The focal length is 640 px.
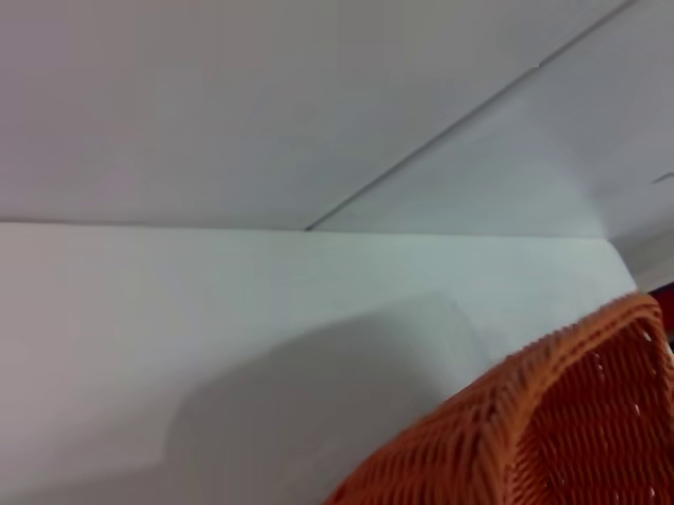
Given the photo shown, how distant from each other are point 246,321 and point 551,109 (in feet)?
0.665

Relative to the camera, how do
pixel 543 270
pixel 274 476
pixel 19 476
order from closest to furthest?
pixel 19 476 < pixel 274 476 < pixel 543 270

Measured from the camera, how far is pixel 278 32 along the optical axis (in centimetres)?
21.5

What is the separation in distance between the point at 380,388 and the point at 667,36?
0.241 m

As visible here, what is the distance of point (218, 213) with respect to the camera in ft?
1.095

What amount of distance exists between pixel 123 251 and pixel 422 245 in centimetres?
26.0

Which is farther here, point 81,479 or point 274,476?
point 274,476

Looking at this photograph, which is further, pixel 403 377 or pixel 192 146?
pixel 403 377

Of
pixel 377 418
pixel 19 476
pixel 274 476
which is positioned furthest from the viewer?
pixel 377 418

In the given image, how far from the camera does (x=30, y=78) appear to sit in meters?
0.197

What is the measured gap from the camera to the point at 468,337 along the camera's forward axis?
0.481m

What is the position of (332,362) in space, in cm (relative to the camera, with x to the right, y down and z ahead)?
(0.1, 6.1, 36.5)

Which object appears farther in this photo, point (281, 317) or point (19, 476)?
point (281, 317)

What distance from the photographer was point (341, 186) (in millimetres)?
357

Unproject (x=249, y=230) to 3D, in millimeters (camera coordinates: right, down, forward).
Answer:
(-47, -14, 369)

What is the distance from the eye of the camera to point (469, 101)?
313mm

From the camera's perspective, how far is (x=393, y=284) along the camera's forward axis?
0.446 m

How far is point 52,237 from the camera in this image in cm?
28.0

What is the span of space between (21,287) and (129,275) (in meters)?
0.049

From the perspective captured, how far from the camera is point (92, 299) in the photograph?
27.9 centimetres

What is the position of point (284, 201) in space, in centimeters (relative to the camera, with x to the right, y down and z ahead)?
(-2.5, -2.9, 34.9)

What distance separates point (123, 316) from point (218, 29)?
0.140 metres

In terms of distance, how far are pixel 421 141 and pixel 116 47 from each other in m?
0.181
